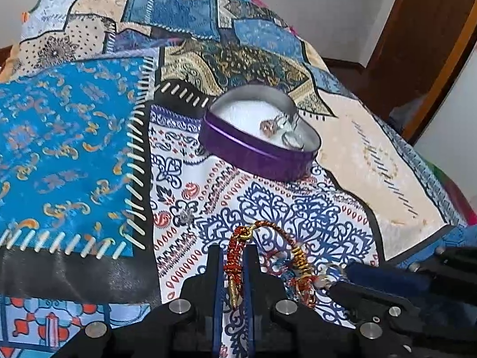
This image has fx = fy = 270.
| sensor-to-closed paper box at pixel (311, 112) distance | closed paper box not visible |
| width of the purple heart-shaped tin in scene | 9.6 cm |
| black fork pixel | no black fork in this image |
